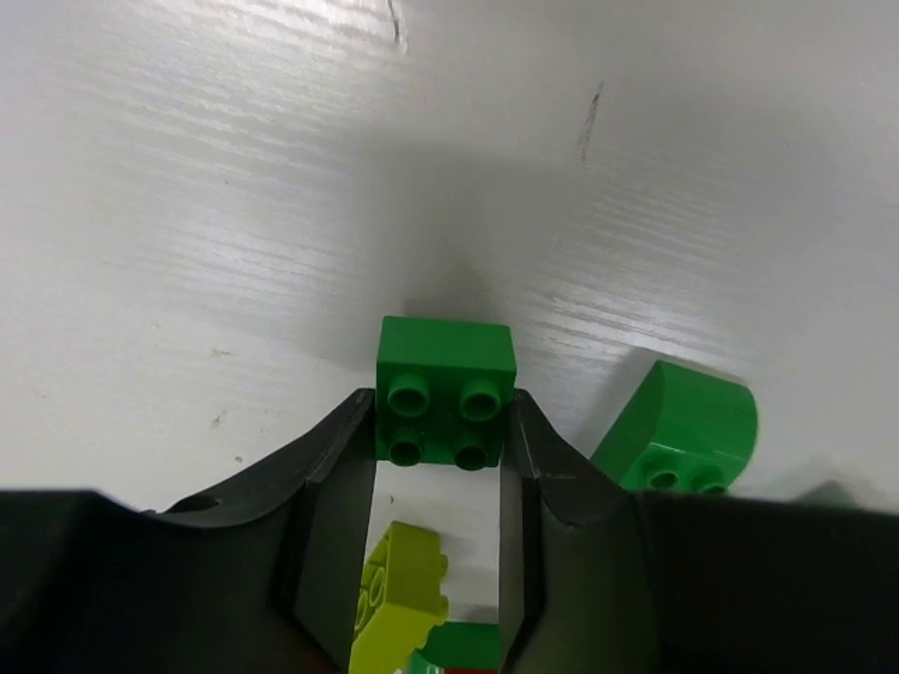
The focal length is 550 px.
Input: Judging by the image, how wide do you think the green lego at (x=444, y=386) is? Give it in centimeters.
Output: 3.2
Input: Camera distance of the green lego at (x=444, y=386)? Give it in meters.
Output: 0.128
